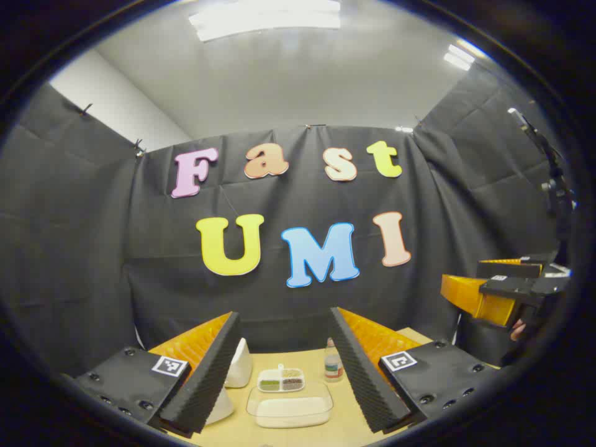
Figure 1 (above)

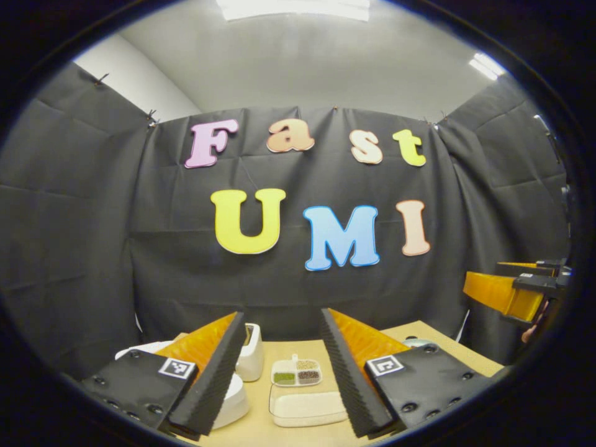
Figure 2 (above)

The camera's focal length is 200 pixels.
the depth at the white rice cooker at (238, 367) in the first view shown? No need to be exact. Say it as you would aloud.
Fifty-one centimetres.
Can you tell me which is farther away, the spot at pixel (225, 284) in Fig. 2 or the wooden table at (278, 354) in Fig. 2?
The spot at pixel (225, 284) in Fig. 2.
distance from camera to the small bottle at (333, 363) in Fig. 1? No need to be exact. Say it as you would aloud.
Fifty centimetres.
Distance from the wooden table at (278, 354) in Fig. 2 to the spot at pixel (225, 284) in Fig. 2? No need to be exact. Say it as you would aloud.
Forty-seven centimetres.
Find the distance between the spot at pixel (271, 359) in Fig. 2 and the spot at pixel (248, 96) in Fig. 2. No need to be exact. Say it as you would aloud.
Three hundred centimetres.
